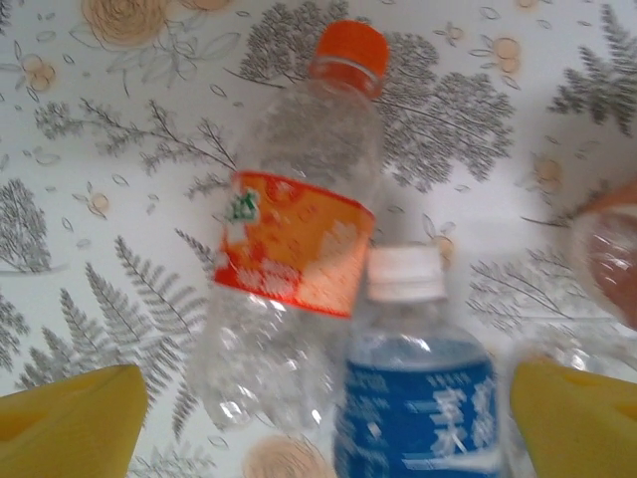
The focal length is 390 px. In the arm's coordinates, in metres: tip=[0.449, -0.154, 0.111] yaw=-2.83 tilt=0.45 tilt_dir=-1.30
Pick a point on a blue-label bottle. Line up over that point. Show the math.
Blue-label bottle: pixel (418, 408)
Going straight down, the gripper lands at: (326, 338)
Error right in the picture ~ 0.030 m
Error up in the picture ~ -0.021 m
Picture right, in the arm's axes = (cos(yaw), sin(yaw)) = (cos(-2.83), sin(-2.83)) = (-0.952, -0.307)
Picture up, in the arm's axes = (-sin(yaw), cos(yaw)) = (0.307, -0.952)
Move = error right * picture right + error up * picture up = 0.030 * (-0.952, -0.307) + (-0.021) * (0.307, -0.952) = (-0.035, 0.011) m
New position = tip + move = (0.449, -0.154) + (-0.035, 0.011) = (0.414, -0.143) m
Length of the move = sqrt((-0.035)**2 + 0.011**2) = 0.037 m
Lined up already (within 0.02 m)? 0.037 >= 0.02, so no
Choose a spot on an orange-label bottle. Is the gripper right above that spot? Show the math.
Orange-label bottle: pixel (294, 244)
Going straight down, the gripper lands at: (326, 338)
Error right in the picture ~ -0.009 m
Error up in the picture ~ 0.033 m
Picture right, in the arm's axes = (cos(yaw), sin(yaw)) = (cos(-2.83), sin(-2.83)) = (-0.952, -0.307)
Picture up, in the arm's axes = (-sin(yaw), cos(yaw)) = (0.307, -0.952)
Move = error right * picture right + error up * picture up = -0.009 * (-0.952, -0.307) + 0.033 * (0.307, -0.952) = (0.019, -0.029) m
New position = tip + move = (0.449, -0.154) + (0.019, -0.029) = (0.468, -0.183) m
Length of the move = sqrt(0.019**2 + (-0.029)**2) = 0.035 m
Lined up (within 0.02 m)? 0.035 >= 0.02, so no
